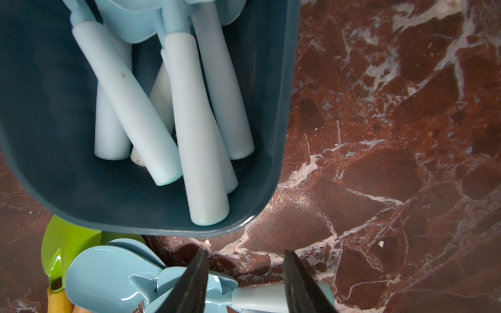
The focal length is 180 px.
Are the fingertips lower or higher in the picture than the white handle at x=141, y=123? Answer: lower
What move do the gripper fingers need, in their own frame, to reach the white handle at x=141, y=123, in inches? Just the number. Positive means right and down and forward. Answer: [-2.8, -2.1, 2.0]
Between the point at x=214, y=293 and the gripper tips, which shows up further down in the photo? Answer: the point at x=214, y=293
